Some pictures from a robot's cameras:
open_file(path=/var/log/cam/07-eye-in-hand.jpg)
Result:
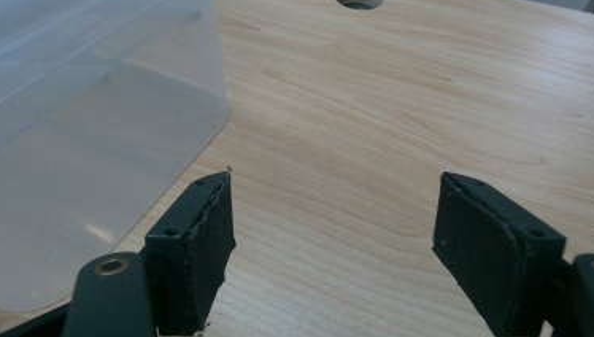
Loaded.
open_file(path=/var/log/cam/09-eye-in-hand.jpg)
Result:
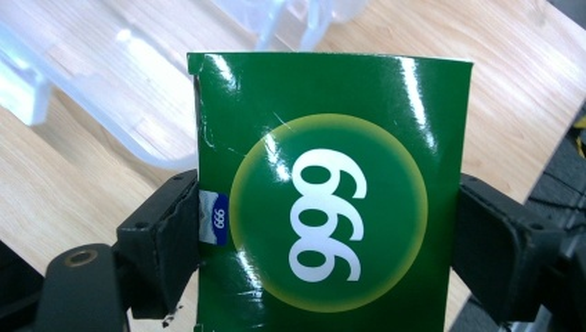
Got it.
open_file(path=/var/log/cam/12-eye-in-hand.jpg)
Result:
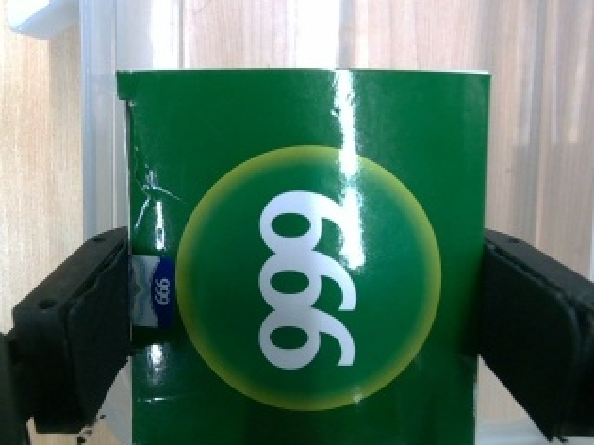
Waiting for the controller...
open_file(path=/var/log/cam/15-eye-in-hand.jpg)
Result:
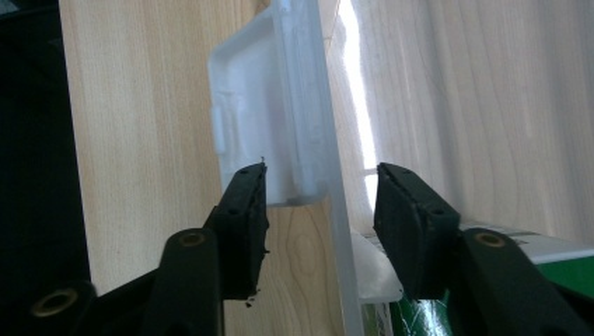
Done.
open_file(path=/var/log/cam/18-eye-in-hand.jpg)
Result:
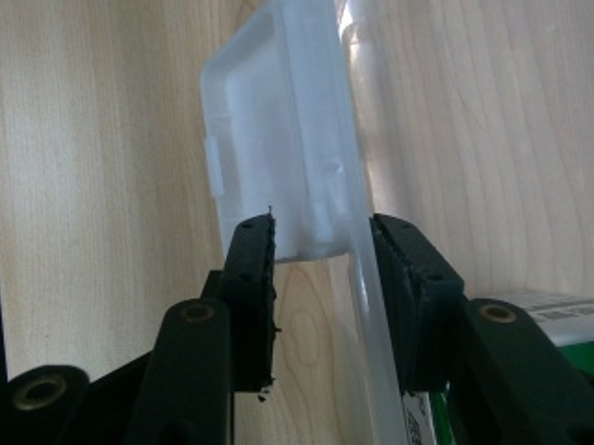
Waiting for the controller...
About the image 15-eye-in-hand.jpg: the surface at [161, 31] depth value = 189 millimetres
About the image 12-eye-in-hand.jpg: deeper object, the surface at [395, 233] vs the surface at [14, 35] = the surface at [14, 35]
